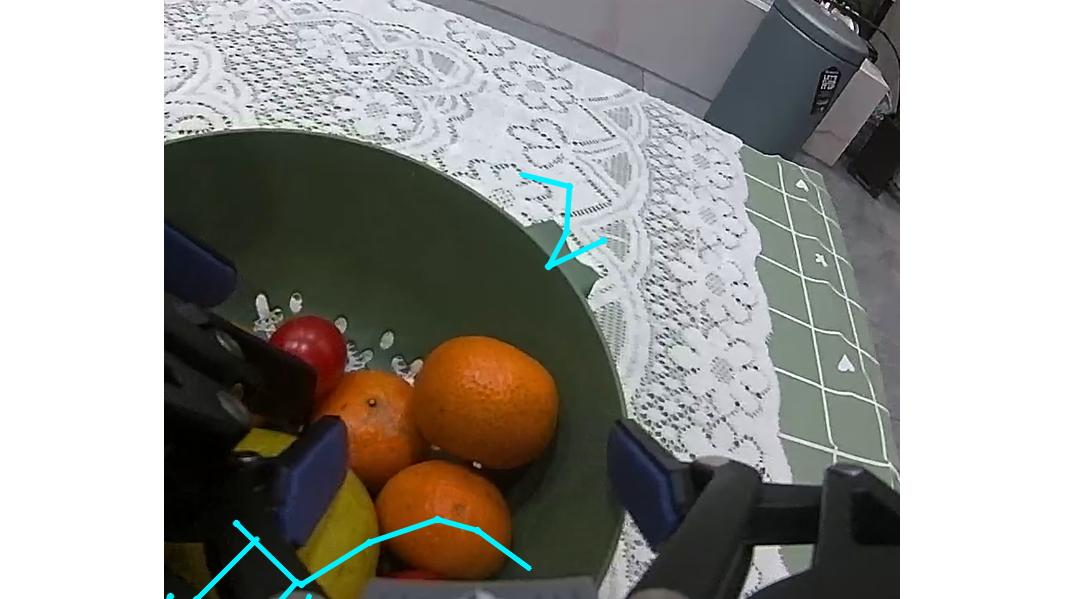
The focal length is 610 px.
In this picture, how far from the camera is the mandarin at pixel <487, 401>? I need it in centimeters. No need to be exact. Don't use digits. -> eighteen centimetres
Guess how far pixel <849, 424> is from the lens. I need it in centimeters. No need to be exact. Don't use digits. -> thirty-four centimetres
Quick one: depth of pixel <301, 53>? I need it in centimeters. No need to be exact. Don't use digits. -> thirty-eight centimetres
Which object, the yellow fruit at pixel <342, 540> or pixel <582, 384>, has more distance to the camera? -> pixel <582, 384>
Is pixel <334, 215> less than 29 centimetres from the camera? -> yes
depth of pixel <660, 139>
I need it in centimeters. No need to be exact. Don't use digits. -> forty-six centimetres
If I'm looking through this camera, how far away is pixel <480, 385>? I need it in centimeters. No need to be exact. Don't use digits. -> eighteen centimetres
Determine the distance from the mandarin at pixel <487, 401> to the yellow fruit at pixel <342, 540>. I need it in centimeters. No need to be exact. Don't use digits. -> six centimetres
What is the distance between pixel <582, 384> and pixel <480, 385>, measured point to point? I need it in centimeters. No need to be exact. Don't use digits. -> three centimetres
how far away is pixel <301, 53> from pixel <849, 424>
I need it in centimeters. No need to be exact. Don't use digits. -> forty-three centimetres
